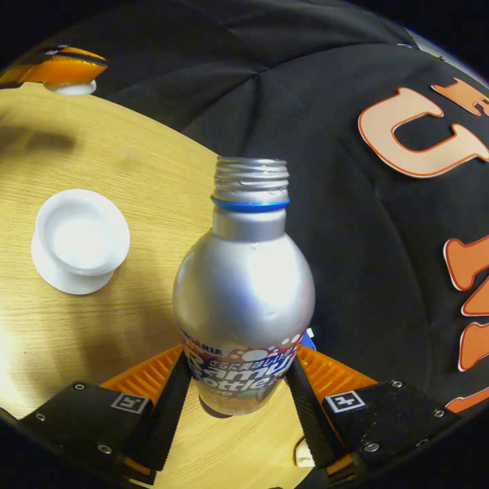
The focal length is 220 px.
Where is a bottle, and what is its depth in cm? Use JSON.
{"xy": [244, 287], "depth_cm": 7.3}
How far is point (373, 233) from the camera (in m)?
0.317
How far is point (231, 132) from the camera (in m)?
0.505
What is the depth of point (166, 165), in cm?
33.8
